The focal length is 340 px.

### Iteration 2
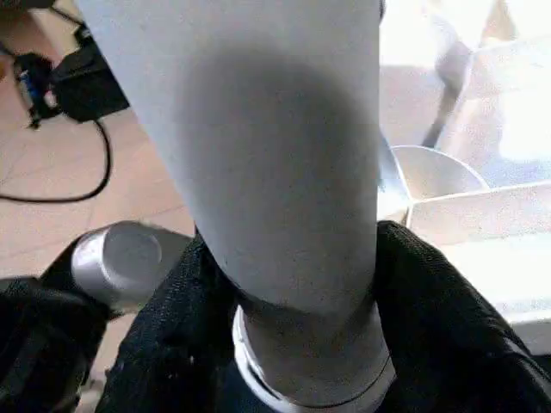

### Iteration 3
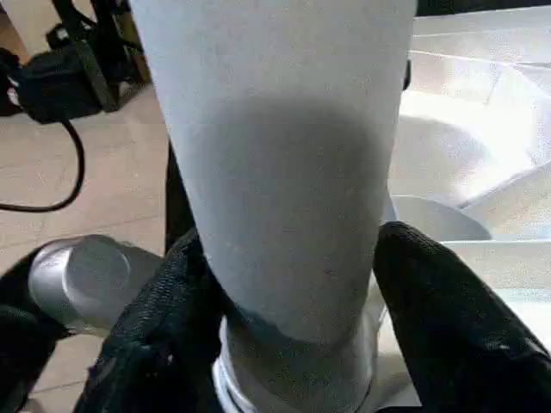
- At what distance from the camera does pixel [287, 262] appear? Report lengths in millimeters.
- 75 mm
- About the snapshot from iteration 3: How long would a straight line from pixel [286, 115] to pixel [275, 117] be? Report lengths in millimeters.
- 2 mm
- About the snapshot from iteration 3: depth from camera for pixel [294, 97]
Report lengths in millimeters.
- 57 mm
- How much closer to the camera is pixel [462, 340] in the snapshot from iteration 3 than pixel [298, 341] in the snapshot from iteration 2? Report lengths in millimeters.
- 30 mm
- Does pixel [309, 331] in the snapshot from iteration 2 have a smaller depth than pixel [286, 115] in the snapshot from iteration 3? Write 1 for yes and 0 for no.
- 0
